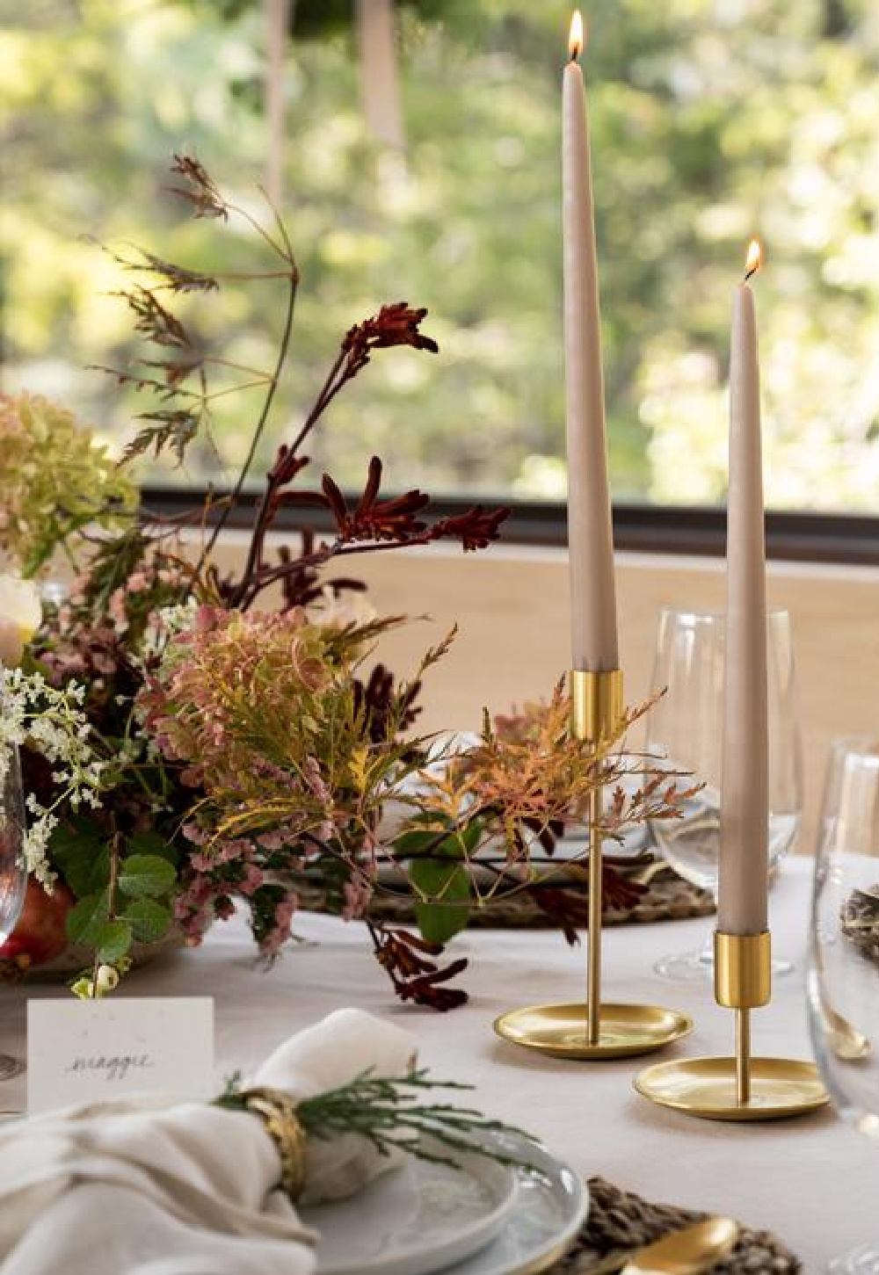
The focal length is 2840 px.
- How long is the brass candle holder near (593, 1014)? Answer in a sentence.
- From one end to the other, the brass candle holder near (593, 1014) is roughly 0.19m.
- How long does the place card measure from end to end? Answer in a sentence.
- At full length, the place card measures close to 0.08m.
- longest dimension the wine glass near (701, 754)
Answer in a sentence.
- Measured end to end, the wine glass near (701, 754) is approximately 0.19m.
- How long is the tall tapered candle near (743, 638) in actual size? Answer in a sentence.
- The longest visible dimension of the tall tapered candle near (743, 638) is 0.31m.
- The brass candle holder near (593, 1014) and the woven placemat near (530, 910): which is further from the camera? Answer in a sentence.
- Seen from the camera, of the brass candle holder near (593, 1014) and the woven placemat near (530, 910) the further one is the woven placemat.
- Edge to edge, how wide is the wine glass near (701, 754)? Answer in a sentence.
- The wine glass near (701, 754) measures 0.08m across.
